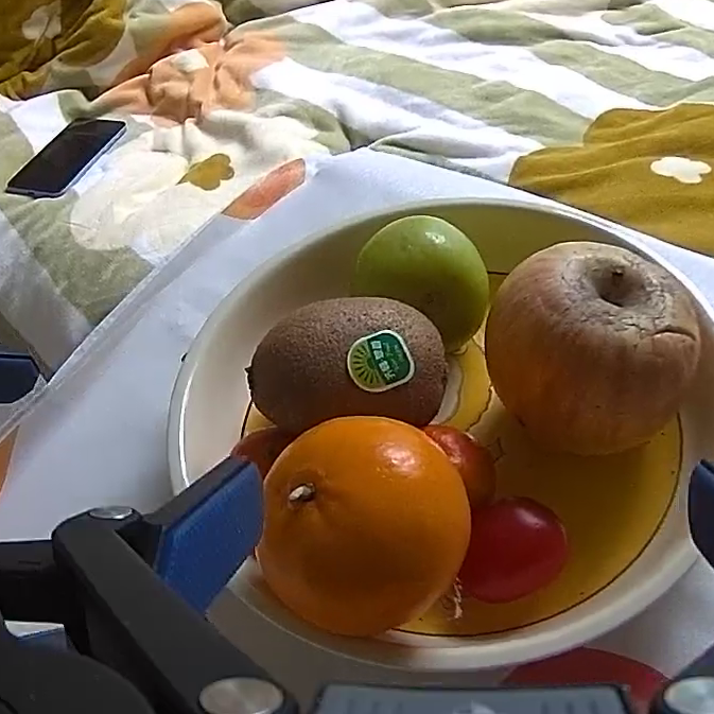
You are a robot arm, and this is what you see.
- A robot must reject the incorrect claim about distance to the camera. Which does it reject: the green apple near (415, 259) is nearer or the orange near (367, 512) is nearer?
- the green apple is nearer
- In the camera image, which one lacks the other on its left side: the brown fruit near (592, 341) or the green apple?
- the green apple
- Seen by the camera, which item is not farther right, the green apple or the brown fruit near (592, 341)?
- the green apple
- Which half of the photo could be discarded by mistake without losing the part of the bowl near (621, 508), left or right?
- left
